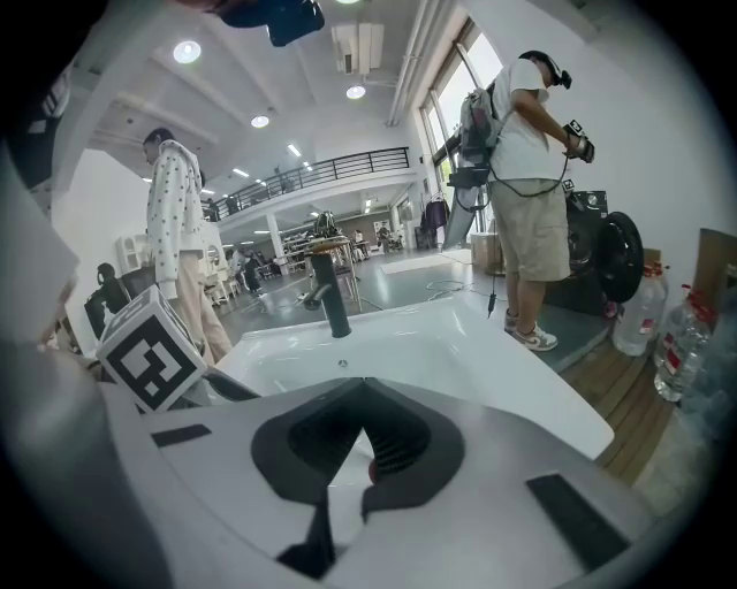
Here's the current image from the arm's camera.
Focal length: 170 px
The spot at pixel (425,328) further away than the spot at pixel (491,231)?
no
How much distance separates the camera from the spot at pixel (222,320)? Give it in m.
2.31
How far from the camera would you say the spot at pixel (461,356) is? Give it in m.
0.26
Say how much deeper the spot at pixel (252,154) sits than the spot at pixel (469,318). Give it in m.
4.19
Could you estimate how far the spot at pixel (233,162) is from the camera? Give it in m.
4.47
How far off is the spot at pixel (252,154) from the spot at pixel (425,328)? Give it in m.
7.73
